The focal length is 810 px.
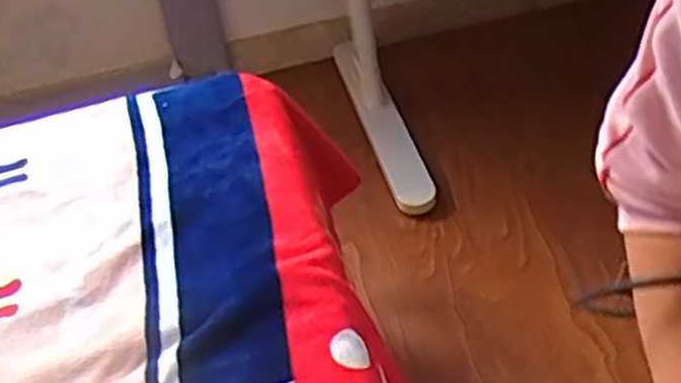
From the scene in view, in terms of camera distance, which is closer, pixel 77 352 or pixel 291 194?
pixel 77 352

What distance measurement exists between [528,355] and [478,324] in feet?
0.348

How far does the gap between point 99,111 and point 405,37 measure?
112.9 centimetres

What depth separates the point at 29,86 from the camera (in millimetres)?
1893

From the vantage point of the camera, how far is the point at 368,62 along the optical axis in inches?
72.53

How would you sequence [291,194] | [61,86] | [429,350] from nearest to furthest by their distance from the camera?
[291,194] → [429,350] → [61,86]

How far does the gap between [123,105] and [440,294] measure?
27.80 inches

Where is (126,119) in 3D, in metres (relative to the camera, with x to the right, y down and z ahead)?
(-0.278, -0.095, 1.078)

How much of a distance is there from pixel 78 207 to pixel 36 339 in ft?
0.601

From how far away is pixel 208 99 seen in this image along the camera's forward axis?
108.9cm

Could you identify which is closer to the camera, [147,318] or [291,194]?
[147,318]

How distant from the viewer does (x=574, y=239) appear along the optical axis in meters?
1.588

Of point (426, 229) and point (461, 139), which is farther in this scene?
point (461, 139)

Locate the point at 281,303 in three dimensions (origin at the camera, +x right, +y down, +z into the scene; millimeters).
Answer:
(-60, 114, 846)

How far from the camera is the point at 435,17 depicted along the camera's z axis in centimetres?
201.1

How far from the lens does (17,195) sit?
99.5 centimetres

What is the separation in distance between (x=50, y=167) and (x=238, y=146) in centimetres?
23.0

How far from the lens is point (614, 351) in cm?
138.4

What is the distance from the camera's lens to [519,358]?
140.2cm

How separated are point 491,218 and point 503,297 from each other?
22.8 centimetres

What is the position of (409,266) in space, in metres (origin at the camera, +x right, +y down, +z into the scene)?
(0.136, 0.146, 1.570)

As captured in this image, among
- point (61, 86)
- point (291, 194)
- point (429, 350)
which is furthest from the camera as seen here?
point (61, 86)

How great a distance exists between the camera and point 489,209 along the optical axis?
5.577 feet
